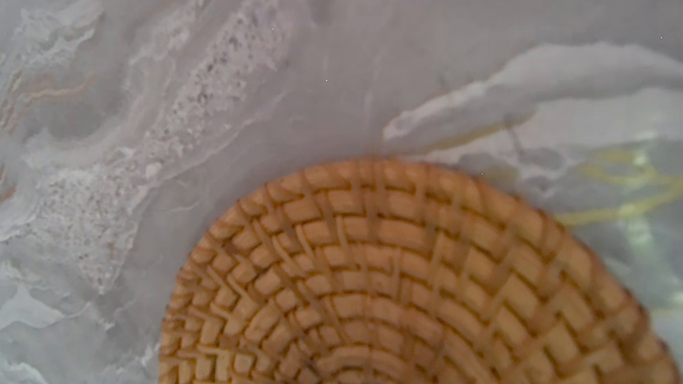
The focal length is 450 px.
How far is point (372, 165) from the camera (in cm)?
8.8
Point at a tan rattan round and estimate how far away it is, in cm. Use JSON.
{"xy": [379, 294], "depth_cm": 8.8}
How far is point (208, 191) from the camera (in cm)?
10.7
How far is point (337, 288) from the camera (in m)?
0.091
